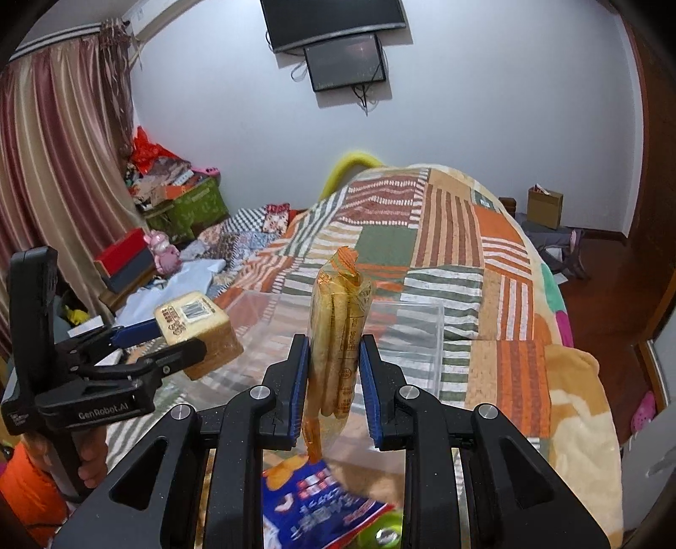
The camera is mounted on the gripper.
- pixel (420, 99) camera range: 42.8 inches
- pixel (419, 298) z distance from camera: 14.3 inches
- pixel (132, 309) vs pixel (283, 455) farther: pixel (132, 309)
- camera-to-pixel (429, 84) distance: 40.0 inches
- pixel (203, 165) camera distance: 64.5 inches
